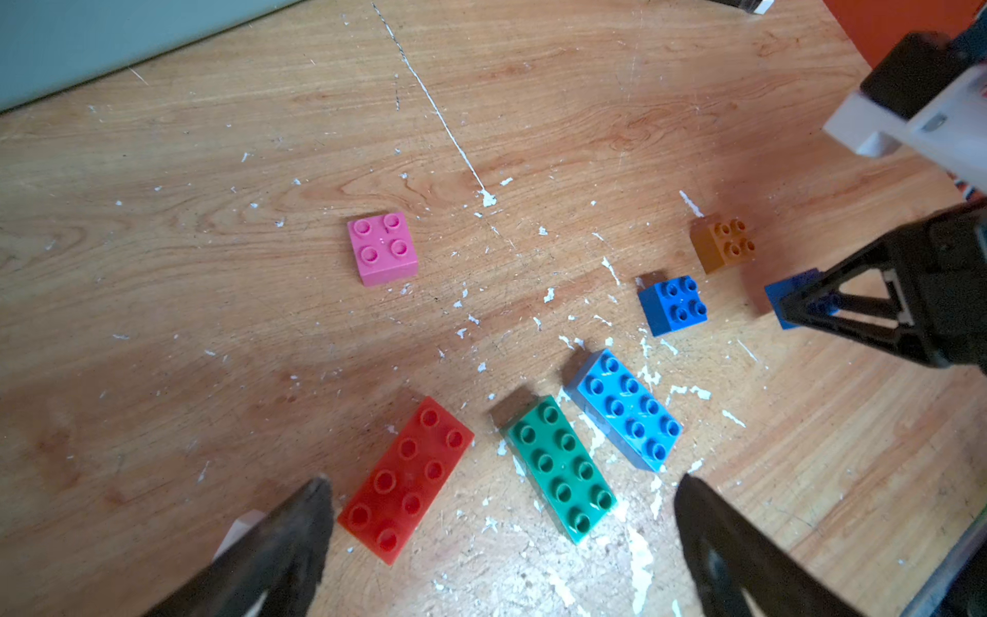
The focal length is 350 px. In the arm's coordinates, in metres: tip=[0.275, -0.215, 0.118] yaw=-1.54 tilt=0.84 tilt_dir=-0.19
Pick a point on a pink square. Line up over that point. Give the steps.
Pink square: at (385, 253)
Where the gripper would land: (457, 466)
Offset right in the picture: about -0.045 m
Offset up in the picture: about 0.104 m
Picture right, in the arm's axes = (cos(yaw), sin(yaw)) = (cos(-1.54), sin(-1.54)) = (0.031, -1.000)
Picture up, in the arm's axes = (-sin(yaw), cos(yaw)) = (1.000, 0.031)
Move = offset right * picture right + offset up * picture up = -0.045 * (0.031, -1.000) + 0.104 * (1.000, 0.031) = (0.103, 0.048) m
New position = tip + move = (0.275, -0.215) + (0.103, 0.048) = (0.378, -0.167) m
Distance to move = sqrt(0.103^2 + 0.048^2) = 0.114 m
Lined up before moving (within 0.02 m)? 0.114 >= 0.02, so no
